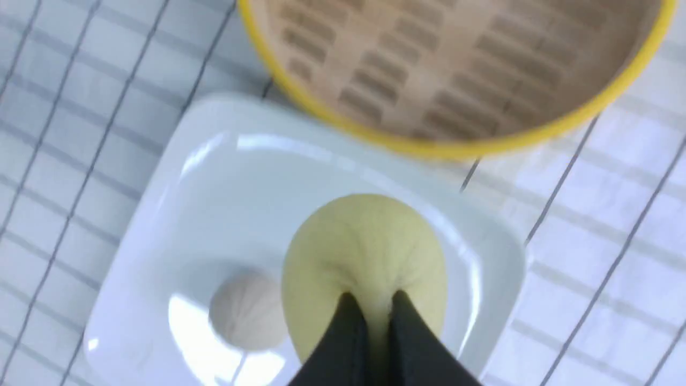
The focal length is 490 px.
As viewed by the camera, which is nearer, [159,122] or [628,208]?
[628,208]

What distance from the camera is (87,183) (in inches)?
14.29

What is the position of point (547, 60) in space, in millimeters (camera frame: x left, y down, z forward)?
(-111, -81, 280)

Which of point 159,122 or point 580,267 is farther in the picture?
point 159,122

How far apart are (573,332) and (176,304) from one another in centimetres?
26.1

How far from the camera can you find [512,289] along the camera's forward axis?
296 millimetres

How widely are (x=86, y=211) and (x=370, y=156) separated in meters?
0.219

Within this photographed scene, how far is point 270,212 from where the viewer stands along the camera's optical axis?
1.065 ft

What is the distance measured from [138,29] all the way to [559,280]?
33.4 centimetres

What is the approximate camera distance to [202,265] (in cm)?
33.8

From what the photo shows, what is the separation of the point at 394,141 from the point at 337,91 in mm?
58

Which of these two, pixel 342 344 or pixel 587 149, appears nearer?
pixel 342 344

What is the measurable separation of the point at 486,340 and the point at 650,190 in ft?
0.423

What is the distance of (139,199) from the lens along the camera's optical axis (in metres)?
0.353

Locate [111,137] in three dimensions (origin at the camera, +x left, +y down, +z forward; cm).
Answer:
(17.7, -4.7, 35.8)

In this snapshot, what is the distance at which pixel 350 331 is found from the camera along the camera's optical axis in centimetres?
9.3

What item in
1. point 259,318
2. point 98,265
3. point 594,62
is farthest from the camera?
point 98,265

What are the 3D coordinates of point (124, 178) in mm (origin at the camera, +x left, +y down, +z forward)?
(166, -17, 355)

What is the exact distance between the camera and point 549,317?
292 mm

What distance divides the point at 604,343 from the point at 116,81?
1.213 ft

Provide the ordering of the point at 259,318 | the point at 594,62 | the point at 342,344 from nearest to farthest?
the point at 342,344
the point at 594,62
the point at 259,318

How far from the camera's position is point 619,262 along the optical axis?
0.283m

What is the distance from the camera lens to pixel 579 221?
11.32 inches
